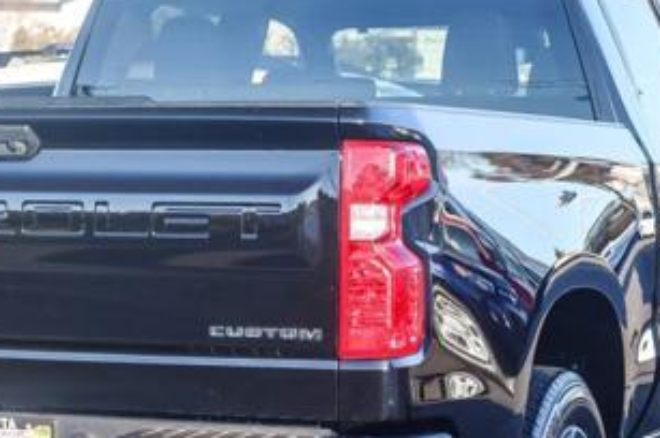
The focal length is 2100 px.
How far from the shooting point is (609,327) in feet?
20.1

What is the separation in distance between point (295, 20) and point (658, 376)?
164 cm

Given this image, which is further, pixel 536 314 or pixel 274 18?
pixel 274 18

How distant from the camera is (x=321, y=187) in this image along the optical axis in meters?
4.62

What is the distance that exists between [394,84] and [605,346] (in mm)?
1128

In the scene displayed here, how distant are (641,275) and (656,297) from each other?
0.75 ft

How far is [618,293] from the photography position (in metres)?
6.05

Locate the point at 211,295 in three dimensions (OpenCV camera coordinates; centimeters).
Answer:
(-26, 17, 469)

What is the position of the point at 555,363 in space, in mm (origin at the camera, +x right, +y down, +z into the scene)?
(642, 413, 6003)

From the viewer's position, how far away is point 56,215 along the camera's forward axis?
480 cm

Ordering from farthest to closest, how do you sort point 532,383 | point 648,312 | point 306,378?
point 648,312 > point 532,383 > point 306,378

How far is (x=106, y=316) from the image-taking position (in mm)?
4775

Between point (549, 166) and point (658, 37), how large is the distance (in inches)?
74.5

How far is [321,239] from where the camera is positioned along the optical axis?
4.62 metres

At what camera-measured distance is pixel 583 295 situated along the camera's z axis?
233 inches

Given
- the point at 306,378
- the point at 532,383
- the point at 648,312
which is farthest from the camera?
the point at 648,312

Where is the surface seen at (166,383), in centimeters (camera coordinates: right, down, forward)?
(-37, 37, 474)

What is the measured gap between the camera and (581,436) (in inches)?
227

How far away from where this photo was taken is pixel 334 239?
461 centimetres

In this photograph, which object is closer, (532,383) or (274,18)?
(532,383)

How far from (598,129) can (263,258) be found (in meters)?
1.76

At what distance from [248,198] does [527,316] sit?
957 millimetres
